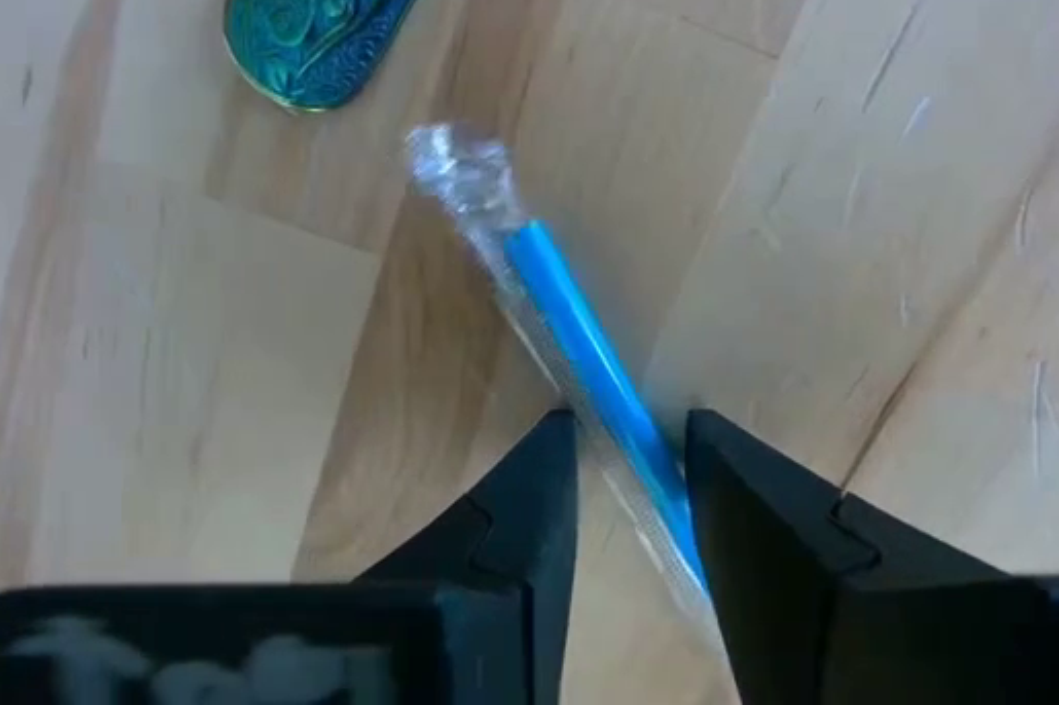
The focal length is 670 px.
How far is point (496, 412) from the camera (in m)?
0.106
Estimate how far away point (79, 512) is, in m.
0.111
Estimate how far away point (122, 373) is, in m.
0.104
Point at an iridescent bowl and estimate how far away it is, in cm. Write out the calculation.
Location: (321, 25)
Endpoints: (225, 38), (393, 38)
Span in the image = 393 − 225 = 168 px
Real span ≈ 2.2 cm
Distance from the camera = focal length × real span ÷ span in the image = 670 × 2.2 ÷ 168 = 8.8 cm
